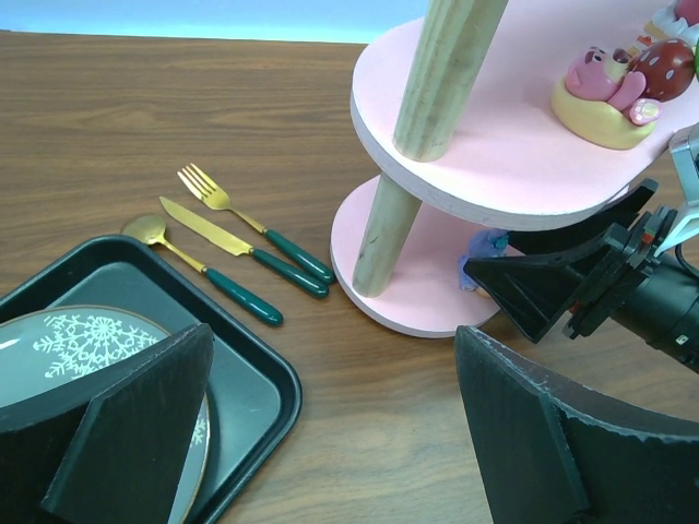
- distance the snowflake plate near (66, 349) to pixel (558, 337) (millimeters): 422
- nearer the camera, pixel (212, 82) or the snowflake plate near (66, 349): snowflake plate near (66, 349)
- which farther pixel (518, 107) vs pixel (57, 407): pixel (518, 107)
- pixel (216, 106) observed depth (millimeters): 501
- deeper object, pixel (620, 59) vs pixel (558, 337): pixel (558, 337)
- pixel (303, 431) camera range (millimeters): 330
